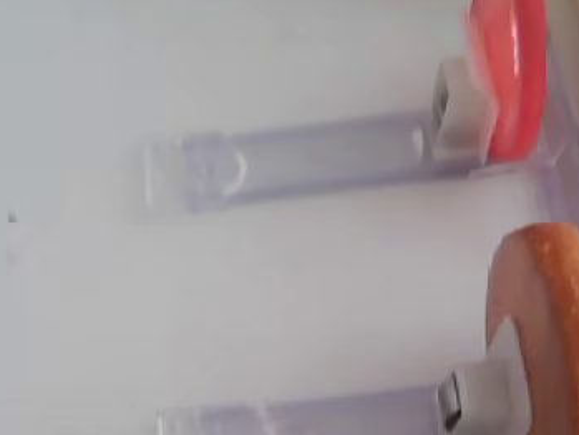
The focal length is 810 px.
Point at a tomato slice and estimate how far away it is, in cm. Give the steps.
Location: (510, 15)
Edge pixels: (485, 58), (546, 58)
Apparent size = 546 - 485 = 61 px
Real size ~ 2.2 cm
Depth = focal length * real size / apparent size = 810 * 2.2 / 61 = 29.2 cm
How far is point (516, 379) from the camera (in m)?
0.255
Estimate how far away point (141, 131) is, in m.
0.373
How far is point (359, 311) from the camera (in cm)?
33.2
